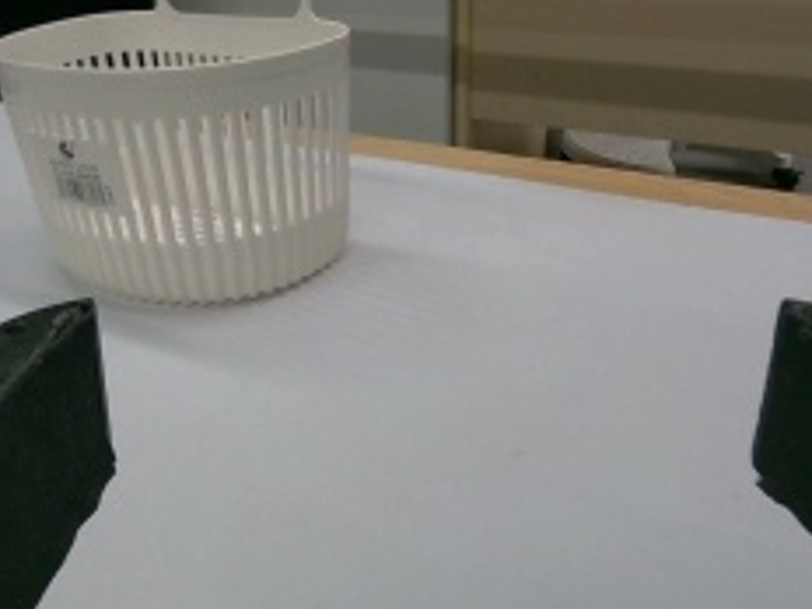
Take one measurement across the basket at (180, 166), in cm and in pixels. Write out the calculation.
Real size: about 14.2 cm
Edges: (24, 168), (347, 53)
Apparent size = sqrt((347 - 24)^2 + (168 - 53)^2) = 343 px
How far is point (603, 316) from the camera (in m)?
0.30
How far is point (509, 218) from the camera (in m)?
0.39
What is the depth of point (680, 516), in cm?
20.6
